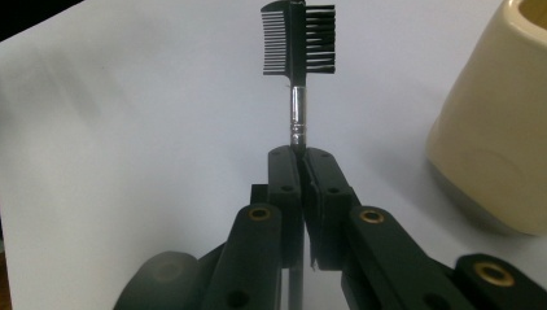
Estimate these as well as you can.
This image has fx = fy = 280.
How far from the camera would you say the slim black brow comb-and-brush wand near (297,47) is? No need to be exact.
Approximately 8 centimeters.
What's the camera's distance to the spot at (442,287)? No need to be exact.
Its depth is about 5 centimeters.
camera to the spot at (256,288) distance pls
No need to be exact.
Approximately 5 centimeters.
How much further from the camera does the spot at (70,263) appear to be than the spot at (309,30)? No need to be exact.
About 12 centimeters further away.
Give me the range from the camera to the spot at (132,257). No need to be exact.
Looks like 20 centimeters.
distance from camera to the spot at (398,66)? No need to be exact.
24 centimeters, roughly.
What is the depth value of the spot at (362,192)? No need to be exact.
19 centimeters from the camera.
